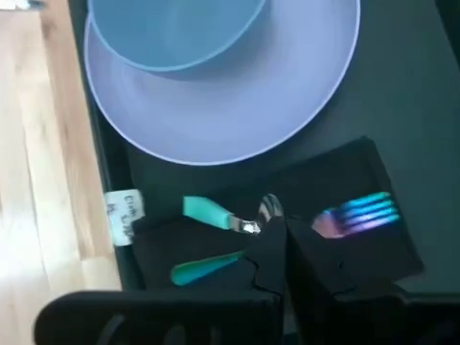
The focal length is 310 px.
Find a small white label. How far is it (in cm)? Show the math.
Location: (124, 200)
Edges: (122, 191), (130, 244)
Apparent size = sqrt((130 - 122)^2 + (244 - 191)^2) = 54 px
True size: about 5.0 cm
Distance = focal length * true size / apparent size = 310 * 5.0 / 54 = 28.7 cm
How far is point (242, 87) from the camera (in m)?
0.29
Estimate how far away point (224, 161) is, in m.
0.25
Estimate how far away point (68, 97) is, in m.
0.34
